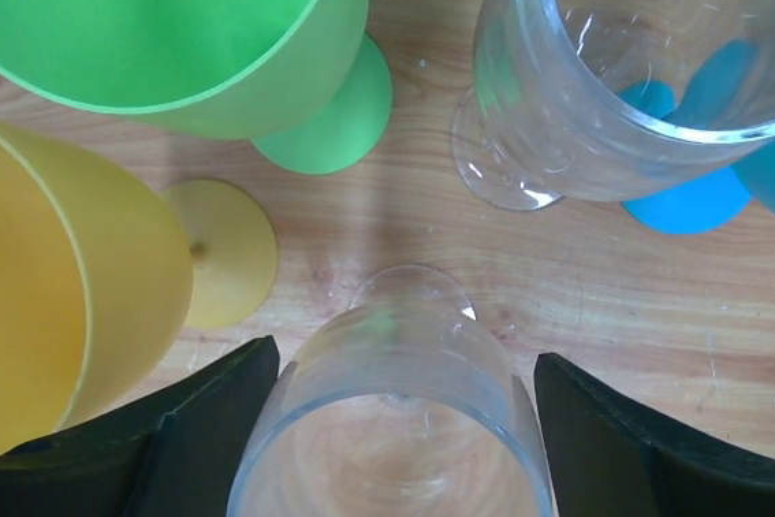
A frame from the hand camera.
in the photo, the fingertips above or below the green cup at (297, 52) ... below
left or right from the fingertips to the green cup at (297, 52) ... left
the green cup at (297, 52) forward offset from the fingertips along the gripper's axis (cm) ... 1.9
